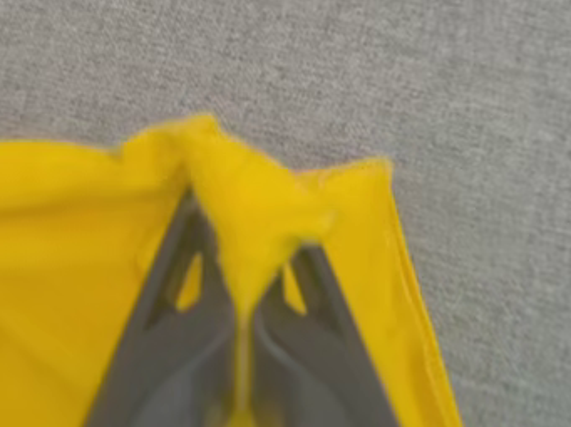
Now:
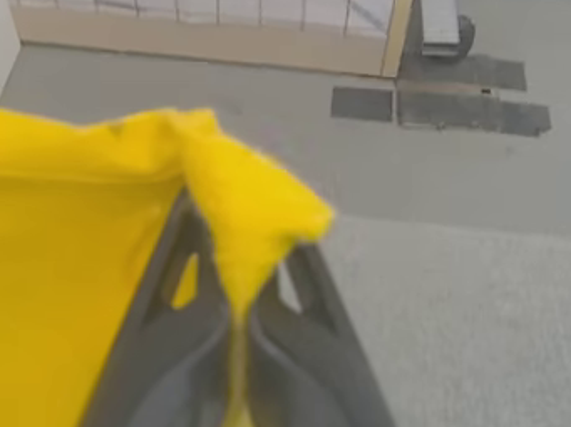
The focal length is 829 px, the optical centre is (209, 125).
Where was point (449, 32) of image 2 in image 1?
out of view
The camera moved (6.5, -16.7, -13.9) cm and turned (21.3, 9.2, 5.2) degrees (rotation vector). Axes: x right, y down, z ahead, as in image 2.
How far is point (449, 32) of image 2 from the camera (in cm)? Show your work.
Match in image 1: out of view, so can't triangulate
Depth ≈ 89.8 cm
